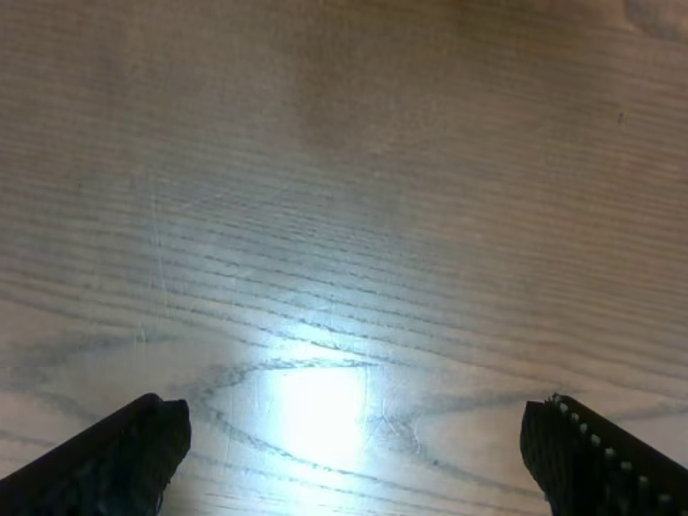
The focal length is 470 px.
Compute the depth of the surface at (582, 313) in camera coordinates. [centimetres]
24.3 cm
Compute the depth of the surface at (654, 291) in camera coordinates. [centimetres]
24.1 cm
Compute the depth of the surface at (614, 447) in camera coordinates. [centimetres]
6.9 cm
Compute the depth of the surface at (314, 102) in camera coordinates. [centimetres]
20.7 cm
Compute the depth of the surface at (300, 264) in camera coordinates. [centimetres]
23.0 cm
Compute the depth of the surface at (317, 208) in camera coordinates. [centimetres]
22.1 cm
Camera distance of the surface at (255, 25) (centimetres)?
19.6 cm
